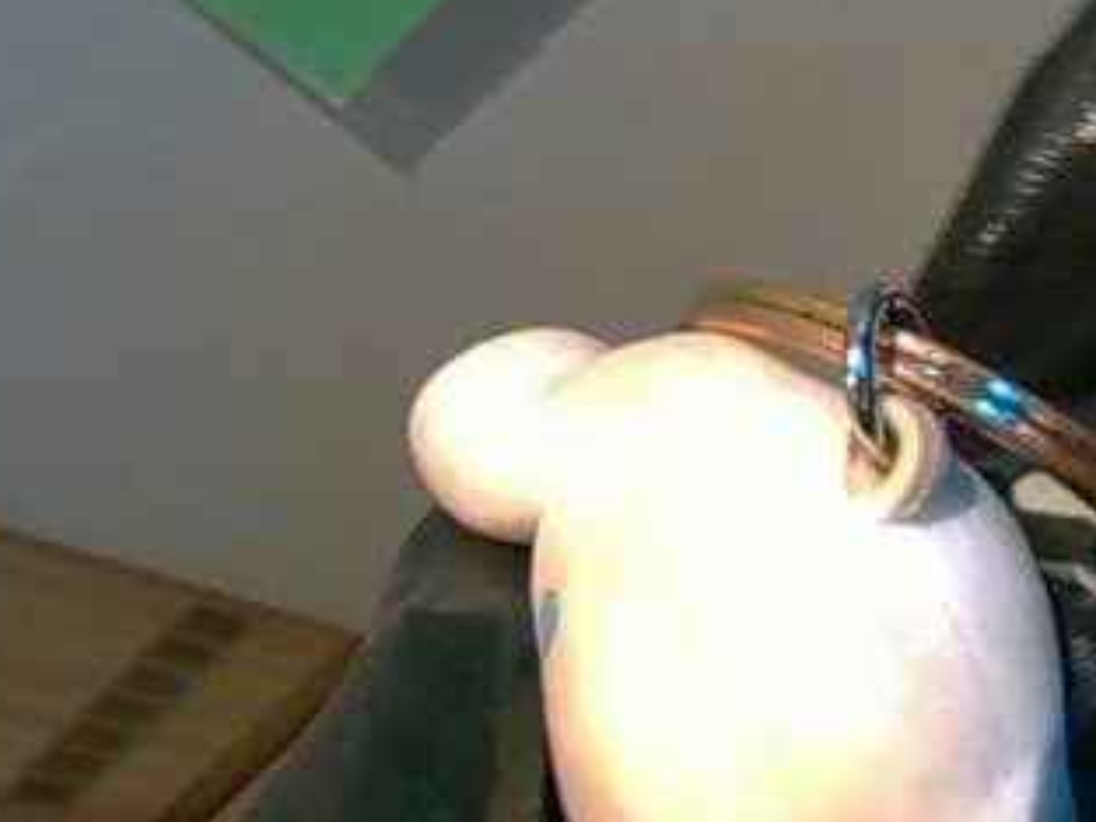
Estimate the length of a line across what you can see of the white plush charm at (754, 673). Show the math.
Real size ≈ 2.4 cm
Edge pixels: (554, 757), (1032, 557)
Apparent size = √((1032 − 554)² + (757 − 557)²) = 518 px
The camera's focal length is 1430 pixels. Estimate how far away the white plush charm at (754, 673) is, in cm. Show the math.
Depth = focal length × real size / apparent size = 1430 × 2.4 / 518 = 6.6 cm
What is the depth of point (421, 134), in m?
0.66
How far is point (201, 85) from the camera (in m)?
0.59
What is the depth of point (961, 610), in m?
0.06
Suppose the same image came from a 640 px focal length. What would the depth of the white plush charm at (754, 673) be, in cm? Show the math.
Depth = focal length × real size / apparent size = 640 × 2.4 / 518 = 3.0 cm
